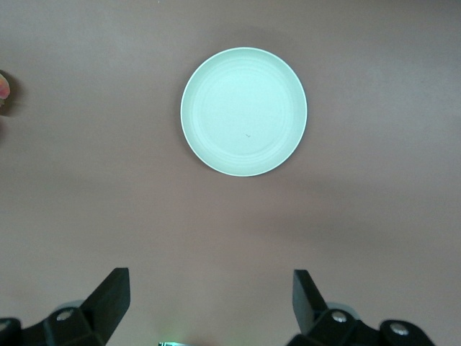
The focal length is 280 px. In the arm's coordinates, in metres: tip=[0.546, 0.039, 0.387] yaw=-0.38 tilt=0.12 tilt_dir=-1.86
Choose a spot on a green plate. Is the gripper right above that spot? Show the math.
Green plate: at (243, 104)
Spot straight below the gripper: (222, 160)
Offset right in the picture ≈ 0.041 m
Offset up in the picture ≈ 0.102 m
Picture right, in the arm's axes = (cos(yaw), sin(yaw)) = (cos(-0.38), sin(-0.38)) = (0.929, -0.371)
Picture up, in the arm's axes = (-sin(yaw), cos(yaw)) = (0.371, 0.929)
Move = offset right * picture right + offset up * picture up = 0.041 * (0.929, -0.371) + 0.102 * (0.371, 0.929) = (0.076, 0.080) m
Target = tip + move = (0.546, 0.039) + (0.076, 0.080) = (0.622, 0.119) m
Length of the move = sqrt(0.076^2 + 0.080^2) = 0.110 m
Lined up (within 0.02 m)? 0.110 >= 0.02, so no
